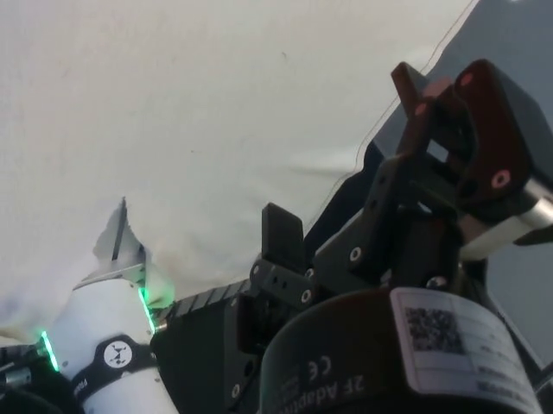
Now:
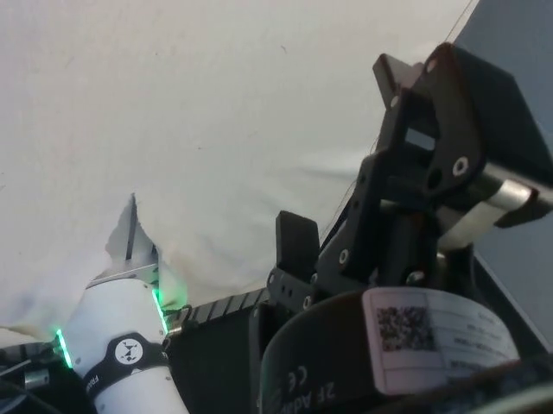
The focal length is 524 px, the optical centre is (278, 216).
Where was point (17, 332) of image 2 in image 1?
[0, 335]
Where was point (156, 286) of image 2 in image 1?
[142, 285]
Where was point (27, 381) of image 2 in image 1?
[8, 381]
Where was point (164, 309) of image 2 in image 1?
[150, 307]
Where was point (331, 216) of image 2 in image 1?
[314, 212]
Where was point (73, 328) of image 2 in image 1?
[58, 330]
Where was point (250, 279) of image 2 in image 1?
[233, 272]
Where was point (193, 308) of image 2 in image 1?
[176, 302]
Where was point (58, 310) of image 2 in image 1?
[43, 313]
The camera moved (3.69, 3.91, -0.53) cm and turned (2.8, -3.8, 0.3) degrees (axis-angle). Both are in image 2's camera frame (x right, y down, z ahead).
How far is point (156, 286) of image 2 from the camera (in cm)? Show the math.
In image 1: (142, 285)
Lens distortion: small
With the camera's turn undone = (142, 285) rotated by (-2.8, 3.8, -0.3) degrees = (178, 311)
Disparity in y = 311 - 286 = 25 px
Pixels from centre = 311 - 216 = 95 px
Depth = (focal length × move down - pixels from centre × move ahead) / disparity = (524 × 3.91 - 95 × (-0.53)) / 25 = (2048.84 - (-50.35)) / 25 = 2099.19 / 25 = 84.0 cm
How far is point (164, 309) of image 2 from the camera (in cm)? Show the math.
In image 1: (150, 307)
Lens distortion: small
With the camera's turn undone = (150, 307) rotated by (-2.8, 3.8, -0.3) degrees = (186, 333)
Disparity in y = 333 - 309 = 24 px
Pixels from centre = 333 - 216 = 117 px
Depth = (focal length × move down - pixels from centre × move ahead) / disparity = (524 × 3.91 - 117 × (-0.53)) / 24 = (2048.84 - (-62.01)) / 24 = 2110.85 / 24 = 88.0 cm
